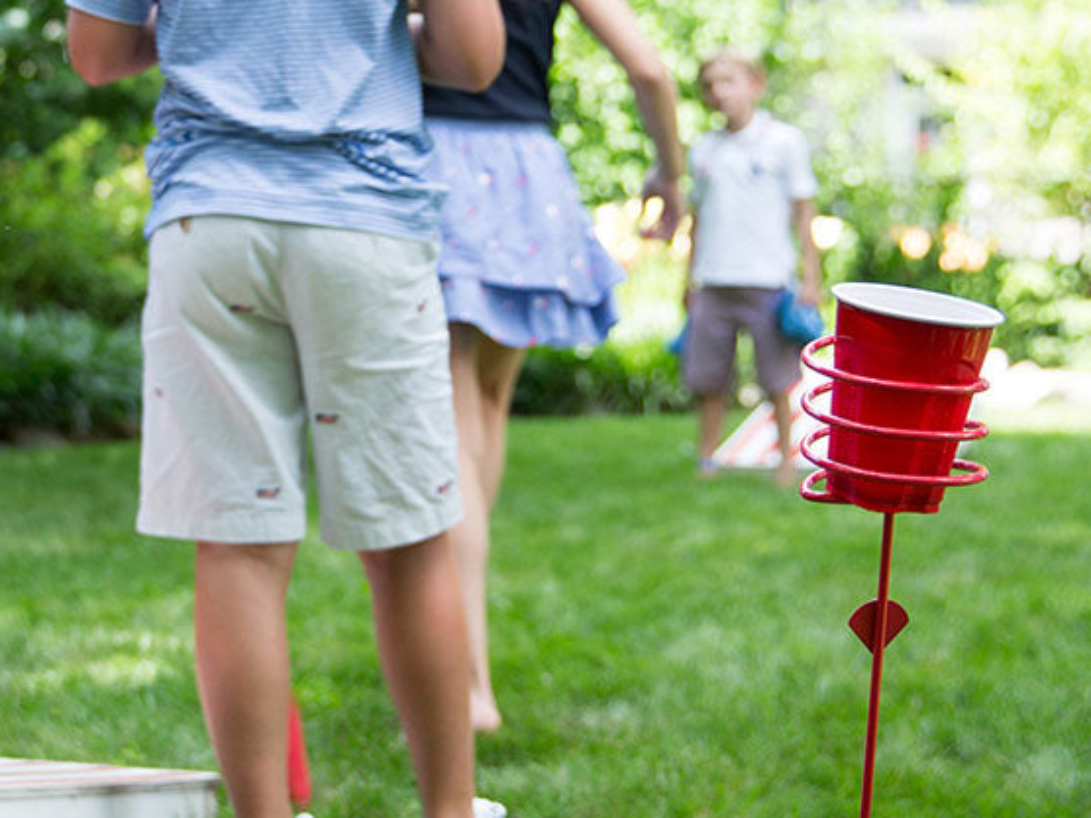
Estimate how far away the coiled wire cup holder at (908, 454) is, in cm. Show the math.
Endpoints: (806, 437), (985, 435)
Actual size: about 13.0 cm
Apparent size = sqrt((985 - 806)^2 + (437 - 435)^2) = 179 px
Focal length: about 2030 px
Depth = focal length * actual size / apparent size = 2030 * 13.0 / 179 = 147.4 cm
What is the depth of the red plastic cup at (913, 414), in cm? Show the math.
Endpoints: (891, 284), (891, 516)
Actual size: about 16.8 cm
Apparent size = 516 - 284 = 232 px
Depth = focal length * actual size / apparent size = 2030 * 16.8 / 232 = 147.0 cm
